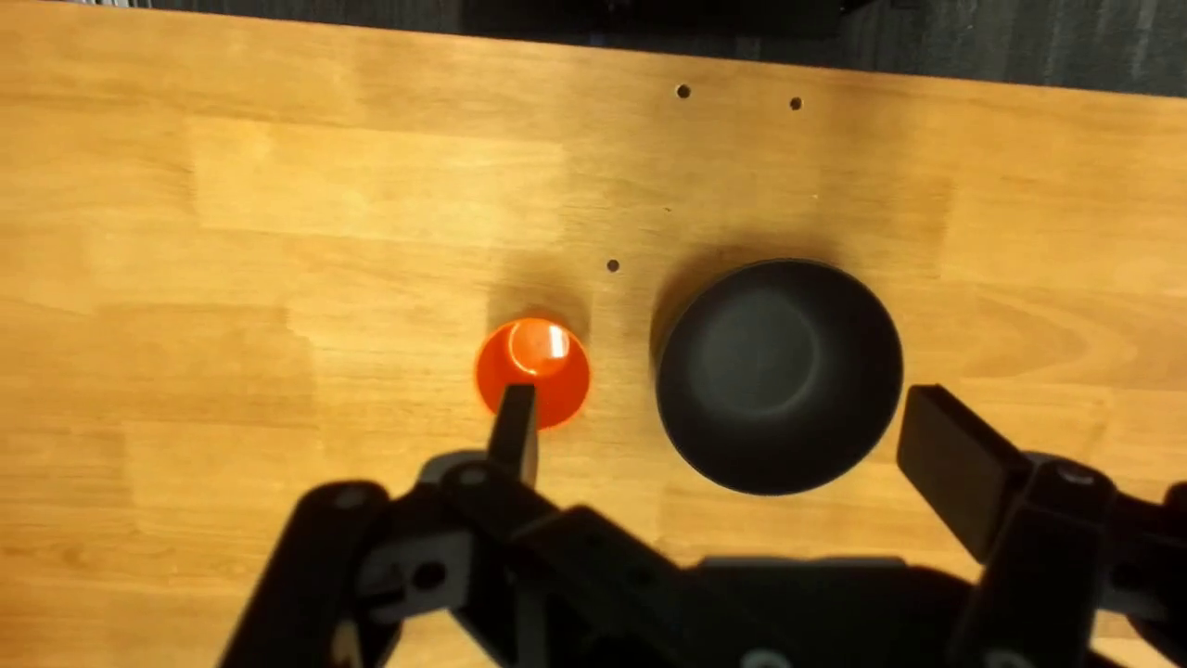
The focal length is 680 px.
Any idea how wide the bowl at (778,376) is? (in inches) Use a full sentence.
The estimated width of the bowl at (778,376) is 7in.
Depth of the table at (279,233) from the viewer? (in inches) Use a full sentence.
The table at (279,233) lies at roughly 20in from the camera.
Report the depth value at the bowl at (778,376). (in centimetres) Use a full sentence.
The bowl at (778,376) lies at roughly 53cm from the camera.
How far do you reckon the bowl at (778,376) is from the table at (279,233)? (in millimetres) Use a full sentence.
The estimated distance from the table at (279,233) to the bowl at (778,376) is 390mm.
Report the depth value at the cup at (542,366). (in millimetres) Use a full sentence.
The distance between the lens and the cup at (542,366) is 529mm.
